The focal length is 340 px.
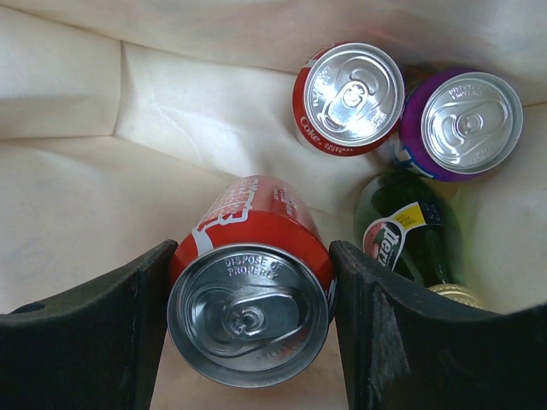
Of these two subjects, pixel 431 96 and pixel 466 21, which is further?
pixel 431 96

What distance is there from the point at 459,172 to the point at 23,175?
24.6 centimetres

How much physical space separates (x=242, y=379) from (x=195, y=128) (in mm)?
234

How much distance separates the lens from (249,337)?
113 mm

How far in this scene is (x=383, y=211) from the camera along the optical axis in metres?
0.209

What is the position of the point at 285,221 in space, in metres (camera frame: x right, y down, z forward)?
(0.004, 0.005, 0.122)

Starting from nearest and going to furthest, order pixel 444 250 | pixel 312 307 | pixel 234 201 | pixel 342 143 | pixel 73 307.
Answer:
pixel 73 307
pixel 312 307
pixel 234 201
pixel 444 250
pixel 342 143

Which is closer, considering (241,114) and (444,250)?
(444,250)

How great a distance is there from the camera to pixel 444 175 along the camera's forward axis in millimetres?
195

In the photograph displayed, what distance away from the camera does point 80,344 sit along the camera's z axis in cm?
6.6

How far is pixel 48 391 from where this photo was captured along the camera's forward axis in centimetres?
6.0

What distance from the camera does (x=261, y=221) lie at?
0.119 meters

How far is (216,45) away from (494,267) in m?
0.229

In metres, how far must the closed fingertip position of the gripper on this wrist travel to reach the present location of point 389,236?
0.080

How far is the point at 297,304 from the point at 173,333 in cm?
4.3

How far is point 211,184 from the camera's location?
290 millimetres

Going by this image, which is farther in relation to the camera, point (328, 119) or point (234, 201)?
point (328, 119)

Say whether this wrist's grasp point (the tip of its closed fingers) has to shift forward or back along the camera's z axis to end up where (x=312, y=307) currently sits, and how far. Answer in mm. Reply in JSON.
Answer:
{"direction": "back", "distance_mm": 37}

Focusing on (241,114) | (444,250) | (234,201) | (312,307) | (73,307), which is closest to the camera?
(73,307)

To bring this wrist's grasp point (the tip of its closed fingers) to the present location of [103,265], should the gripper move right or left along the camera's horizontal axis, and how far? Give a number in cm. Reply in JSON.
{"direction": "left", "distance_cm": 8.2}

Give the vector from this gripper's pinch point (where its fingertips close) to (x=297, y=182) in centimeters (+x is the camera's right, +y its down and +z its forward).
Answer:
(2.9, -4.0, 15.4)

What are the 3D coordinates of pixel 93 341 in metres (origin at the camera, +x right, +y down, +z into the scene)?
(-0.039, 0.028, 0.071)

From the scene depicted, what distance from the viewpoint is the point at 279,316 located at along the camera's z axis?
112 millimetres

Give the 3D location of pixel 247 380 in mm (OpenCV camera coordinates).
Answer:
(-9, 60, 116)

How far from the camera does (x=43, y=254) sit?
162 millimetres

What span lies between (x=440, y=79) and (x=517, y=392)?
0.180 m

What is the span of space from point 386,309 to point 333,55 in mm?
146
